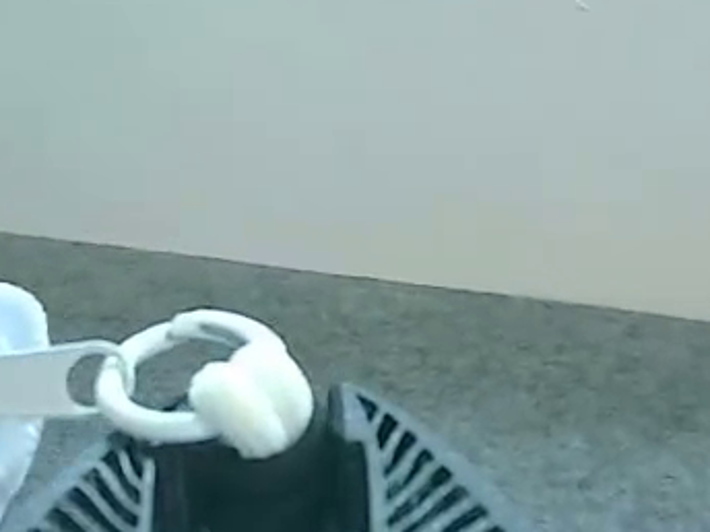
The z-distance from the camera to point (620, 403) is 0.44m.
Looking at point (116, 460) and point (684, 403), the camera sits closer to point (116, 460).
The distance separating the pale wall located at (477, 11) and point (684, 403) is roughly 0.21m.
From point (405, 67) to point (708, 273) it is 0.21m.
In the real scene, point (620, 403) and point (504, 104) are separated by 0.16m, point to point.
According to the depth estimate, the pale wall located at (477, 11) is 0.44m from the camera.
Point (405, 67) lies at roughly 0.46m from the camera.
